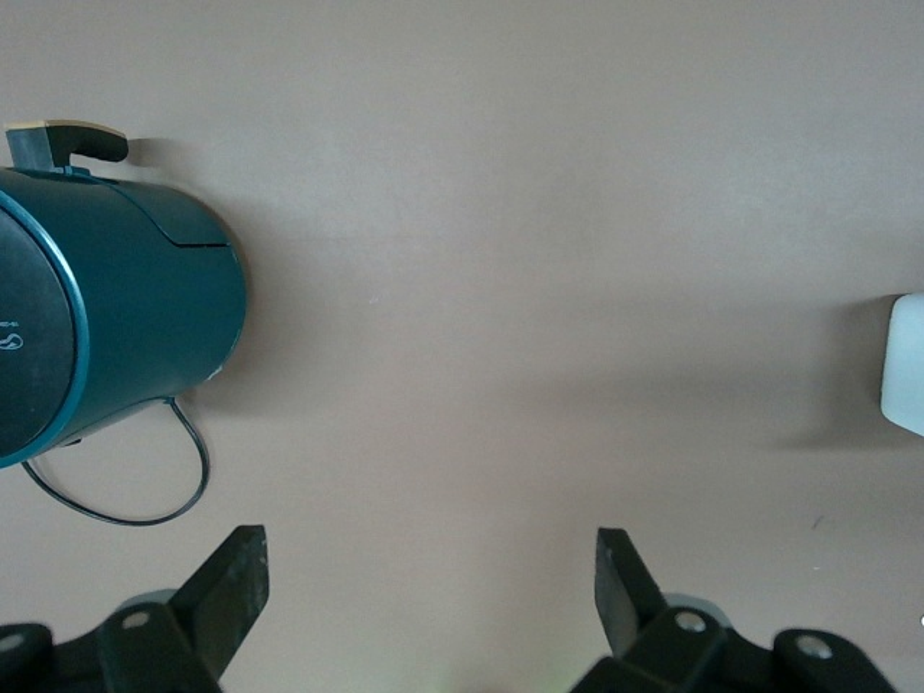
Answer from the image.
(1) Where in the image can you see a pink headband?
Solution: No pink headband in view, so I can't say.
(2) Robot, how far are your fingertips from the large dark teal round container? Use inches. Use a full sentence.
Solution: The large dark teal round container sits 12.6 inches from the gripper's fingertips.
